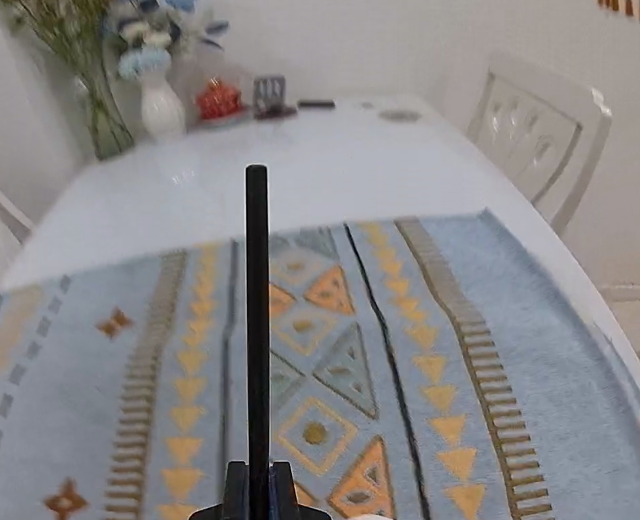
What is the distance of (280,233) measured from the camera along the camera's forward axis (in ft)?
1.634

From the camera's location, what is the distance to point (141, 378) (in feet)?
1.053

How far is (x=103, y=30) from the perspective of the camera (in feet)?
2.423

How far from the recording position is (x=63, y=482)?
0.796 feet

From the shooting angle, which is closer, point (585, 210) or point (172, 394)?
point (172, 394)

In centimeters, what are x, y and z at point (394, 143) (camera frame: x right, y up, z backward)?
(13.3, 20.8, -71.1)

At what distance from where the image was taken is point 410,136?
73.9 cm

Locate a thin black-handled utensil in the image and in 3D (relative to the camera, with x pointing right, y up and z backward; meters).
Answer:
(257, 324), at (-0.016, -0.016, -0.102)

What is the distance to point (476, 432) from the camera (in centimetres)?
26.3

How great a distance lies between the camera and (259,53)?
2.863 ft

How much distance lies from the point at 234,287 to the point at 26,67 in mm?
723

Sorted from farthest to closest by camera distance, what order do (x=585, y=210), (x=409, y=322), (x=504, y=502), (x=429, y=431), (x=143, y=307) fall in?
(x=585, y=210) > (x=143, y=307) > (x=409, y=322) > (x=429, y=431) > (x=504, y=502)

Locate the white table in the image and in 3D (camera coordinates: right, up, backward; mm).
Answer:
(314, 162), at (-5, 160, -666)

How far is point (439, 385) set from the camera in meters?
0.297

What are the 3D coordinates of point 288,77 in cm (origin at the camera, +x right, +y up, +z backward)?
(-5.5, 43.6, -91.9)

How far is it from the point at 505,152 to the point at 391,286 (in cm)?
49.9

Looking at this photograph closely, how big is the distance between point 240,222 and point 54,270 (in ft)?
0.902

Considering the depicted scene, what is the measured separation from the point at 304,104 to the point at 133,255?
60.2 cm

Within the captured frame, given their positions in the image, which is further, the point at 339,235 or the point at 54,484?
the point at 339,235
